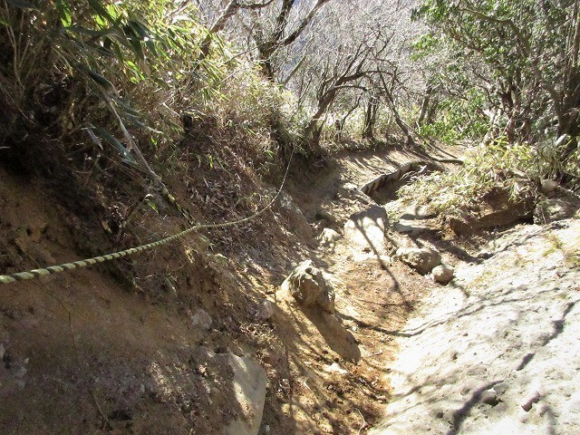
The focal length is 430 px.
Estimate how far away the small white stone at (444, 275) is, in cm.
487.9
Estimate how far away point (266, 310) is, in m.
3.10
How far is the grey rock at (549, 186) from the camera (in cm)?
548.0
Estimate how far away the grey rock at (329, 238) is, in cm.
578.1
